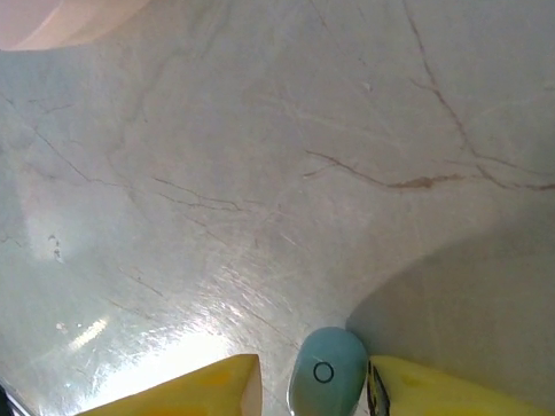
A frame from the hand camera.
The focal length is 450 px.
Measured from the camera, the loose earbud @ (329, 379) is 9 cm away.
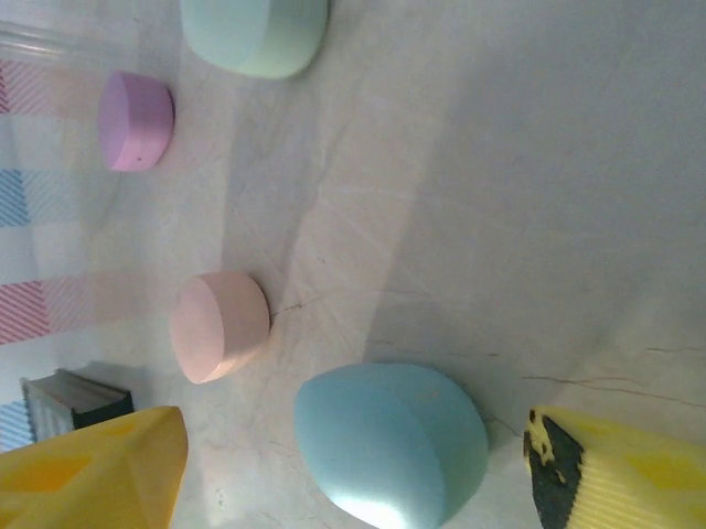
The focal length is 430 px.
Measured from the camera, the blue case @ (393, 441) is 10 cm away.
